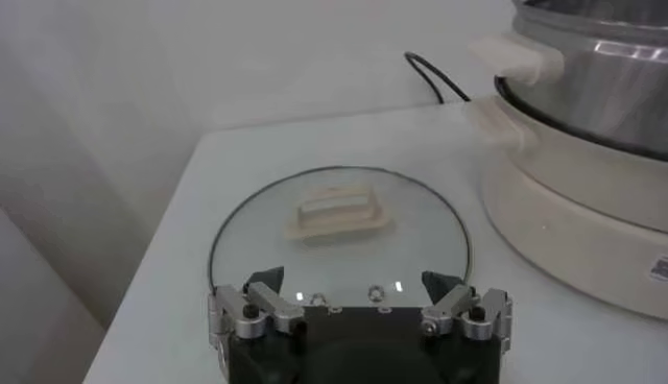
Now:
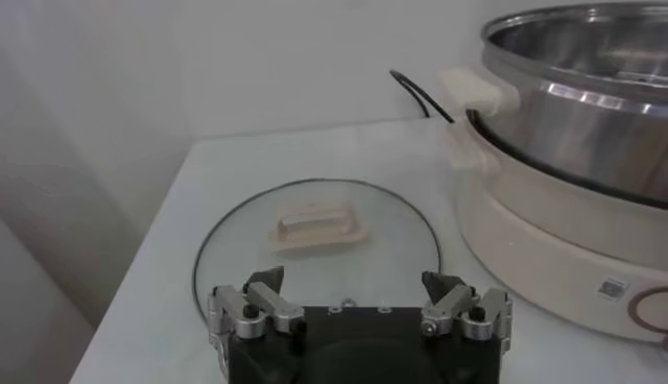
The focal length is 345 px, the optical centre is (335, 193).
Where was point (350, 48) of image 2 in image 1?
[362, 33]
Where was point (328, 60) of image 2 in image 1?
[339, 45]
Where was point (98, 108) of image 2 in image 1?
[105, 101]
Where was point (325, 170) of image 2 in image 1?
[340, 158]
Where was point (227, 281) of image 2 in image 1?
[244, 271]
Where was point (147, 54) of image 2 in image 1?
[154, 44]
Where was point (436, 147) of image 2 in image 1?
[454, 133]
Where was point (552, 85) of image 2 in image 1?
[599, 42]
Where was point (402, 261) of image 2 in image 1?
[428, 247]
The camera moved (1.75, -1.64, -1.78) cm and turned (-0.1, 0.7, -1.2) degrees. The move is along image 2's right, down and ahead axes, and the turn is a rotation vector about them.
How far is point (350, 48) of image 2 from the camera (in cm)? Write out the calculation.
Match in image 1: (362, 33)
Lens distortion: small
Corrected for the turn = (362, 33) rotated by (0.1, -0.7, 1.2) degrees = (361, 33)
Parallax in y = 33 - 48 = -15 px
Pixels from centre = 33 - 193 = -160 px
Depth = (focal length * move down - pixels from centre * move ahead) / parallax = (345 * (-1.64) - (-160) * (-1.78)) / (-15) = (-565.8 - 284.8) / (-15) = -850.6 / (-15) = 56.7 cm
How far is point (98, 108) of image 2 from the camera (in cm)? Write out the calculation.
Match in image 1: (105, 101)
Lens distortion: small
Corrected for the turn = (105, 101) rotated by (0.1, -0.7, 1.2) degrees = (101, 95)
Parallax in y = 95 - 108 = -13 px
Pixels from centre = 95 - 193 = -98 px
Depth = (focal length * move down - pixels from centre * move ahead) / parallax = (345 * (-1.64) - (-98) * (-1.78)) / (-13) = (-565.8 - 174.44) / (-13) = -740.24 / (-13) = 56.9 cm
